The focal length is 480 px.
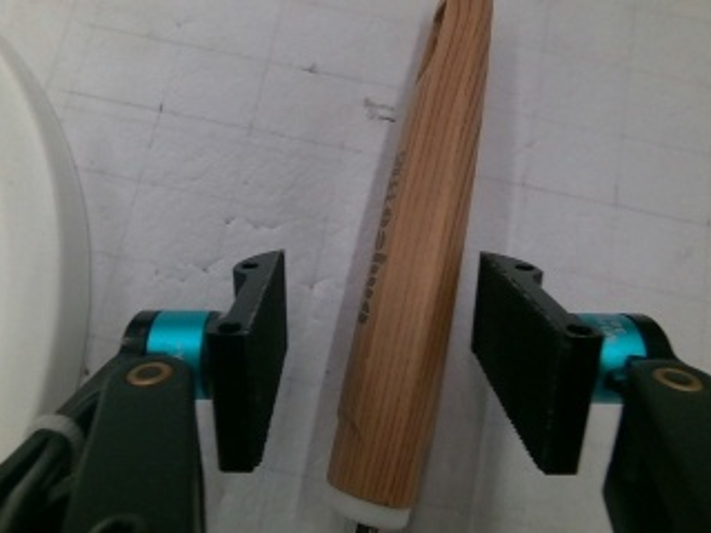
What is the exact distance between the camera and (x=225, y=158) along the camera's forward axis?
120 millimetres

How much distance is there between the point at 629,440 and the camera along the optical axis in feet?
0.217

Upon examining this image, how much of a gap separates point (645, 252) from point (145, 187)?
0.415 feet

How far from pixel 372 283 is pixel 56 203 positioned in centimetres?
7.3

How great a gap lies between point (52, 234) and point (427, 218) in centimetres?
8.2

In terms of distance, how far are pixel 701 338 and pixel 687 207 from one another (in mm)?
33

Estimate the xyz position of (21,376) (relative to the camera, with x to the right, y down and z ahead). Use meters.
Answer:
(-0.071, 0.023, 0.098)

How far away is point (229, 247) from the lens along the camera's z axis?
117 millimetres

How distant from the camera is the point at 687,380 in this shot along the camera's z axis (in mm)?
66

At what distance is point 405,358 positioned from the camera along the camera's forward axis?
0.301ft

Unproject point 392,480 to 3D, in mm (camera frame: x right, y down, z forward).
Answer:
(7, 39, 88)

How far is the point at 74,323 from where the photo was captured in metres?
0.105

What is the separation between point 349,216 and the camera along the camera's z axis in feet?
0.394

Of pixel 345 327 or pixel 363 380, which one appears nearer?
pixel 363 380

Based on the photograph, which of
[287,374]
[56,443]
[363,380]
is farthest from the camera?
[287,374]

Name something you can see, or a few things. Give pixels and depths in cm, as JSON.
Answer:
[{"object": "wooden handle", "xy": [409, 276], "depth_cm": 9.5}]

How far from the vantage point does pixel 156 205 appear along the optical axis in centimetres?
11.7

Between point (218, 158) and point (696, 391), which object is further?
point (218, 158)
